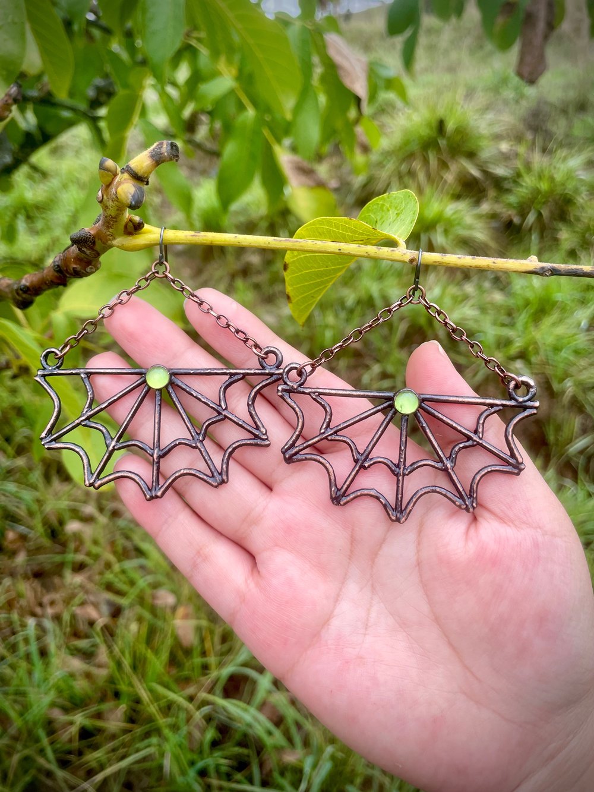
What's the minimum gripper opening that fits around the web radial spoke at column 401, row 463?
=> 0.2 cm.
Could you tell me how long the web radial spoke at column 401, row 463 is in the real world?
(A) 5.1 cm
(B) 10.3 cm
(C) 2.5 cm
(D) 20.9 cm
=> C
